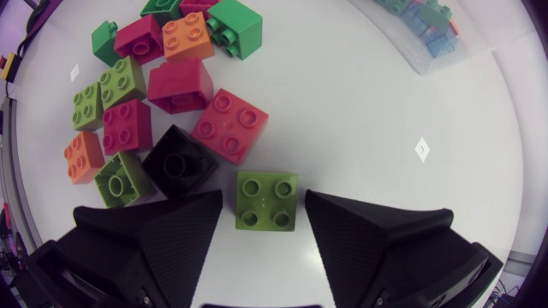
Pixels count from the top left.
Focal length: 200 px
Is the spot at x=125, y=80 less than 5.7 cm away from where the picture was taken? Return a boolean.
false
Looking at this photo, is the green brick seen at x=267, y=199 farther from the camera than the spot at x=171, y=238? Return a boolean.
true
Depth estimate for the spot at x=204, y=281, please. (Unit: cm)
11 cm
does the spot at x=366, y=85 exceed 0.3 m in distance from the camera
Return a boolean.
false
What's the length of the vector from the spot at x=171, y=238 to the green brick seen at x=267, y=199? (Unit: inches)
2 in
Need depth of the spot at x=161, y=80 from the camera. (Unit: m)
0.09 m
